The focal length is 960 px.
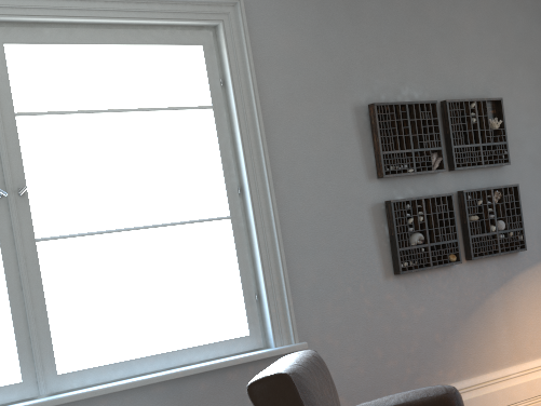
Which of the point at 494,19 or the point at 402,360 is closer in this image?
the point at 402,360

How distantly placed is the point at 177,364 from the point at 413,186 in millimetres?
1739

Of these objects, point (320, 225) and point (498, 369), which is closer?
point (320, 225)

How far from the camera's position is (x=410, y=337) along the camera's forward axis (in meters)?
5.27

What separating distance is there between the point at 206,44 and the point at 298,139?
0.67m

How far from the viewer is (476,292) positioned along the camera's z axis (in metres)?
5.57

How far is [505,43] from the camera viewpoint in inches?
236

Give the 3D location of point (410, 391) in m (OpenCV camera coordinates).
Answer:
(0.60, 0.81, 4.07)

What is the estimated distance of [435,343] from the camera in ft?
17.6

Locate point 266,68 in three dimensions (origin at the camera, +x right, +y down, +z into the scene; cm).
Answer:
(-2, -69, 503)

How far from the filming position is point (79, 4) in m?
4.54

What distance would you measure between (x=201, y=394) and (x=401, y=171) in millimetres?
1697

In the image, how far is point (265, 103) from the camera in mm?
5001

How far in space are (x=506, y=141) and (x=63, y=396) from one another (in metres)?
3.07

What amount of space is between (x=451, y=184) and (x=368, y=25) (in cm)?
104

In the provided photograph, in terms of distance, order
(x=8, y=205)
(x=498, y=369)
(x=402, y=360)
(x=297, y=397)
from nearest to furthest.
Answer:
(x=297, y=397), (x=8, y=205), (x=402, y=360), (x=498, y=369)

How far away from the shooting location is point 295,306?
4.91 meters

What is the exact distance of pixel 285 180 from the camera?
499cm

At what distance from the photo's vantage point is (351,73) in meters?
5.32

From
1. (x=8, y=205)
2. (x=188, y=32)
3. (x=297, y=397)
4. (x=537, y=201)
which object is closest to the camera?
(x=297, y=397)

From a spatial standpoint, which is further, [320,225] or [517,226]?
[517,226]

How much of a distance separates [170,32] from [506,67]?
2272 mm

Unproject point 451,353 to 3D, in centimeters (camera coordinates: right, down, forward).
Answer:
(104, 87, 540)
